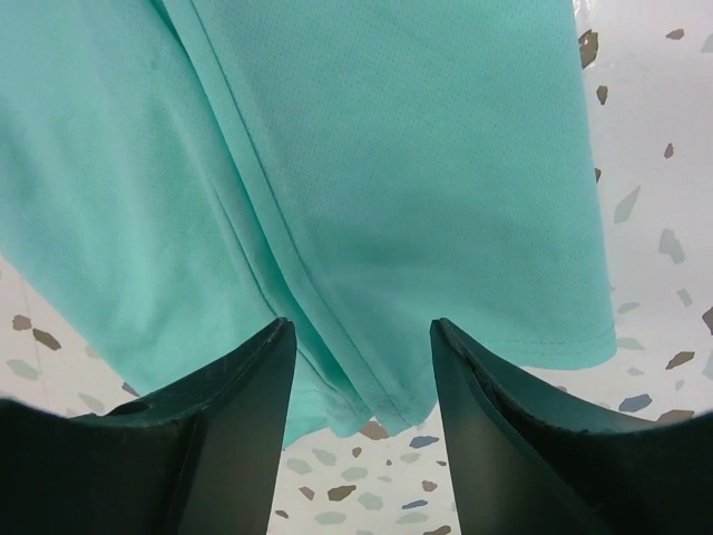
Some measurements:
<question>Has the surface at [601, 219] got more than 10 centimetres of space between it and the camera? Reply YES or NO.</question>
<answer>YES</answer>
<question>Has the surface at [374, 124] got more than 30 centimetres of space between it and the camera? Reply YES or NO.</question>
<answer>NO</answer>
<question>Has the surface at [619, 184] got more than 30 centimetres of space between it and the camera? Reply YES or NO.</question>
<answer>NO</answer>
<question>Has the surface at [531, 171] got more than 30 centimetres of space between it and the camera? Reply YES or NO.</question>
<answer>NO</answer>
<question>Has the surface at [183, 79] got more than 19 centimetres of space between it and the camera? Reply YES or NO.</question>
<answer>NO</answer>
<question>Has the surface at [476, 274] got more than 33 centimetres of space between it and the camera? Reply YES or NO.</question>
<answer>NO</answer>
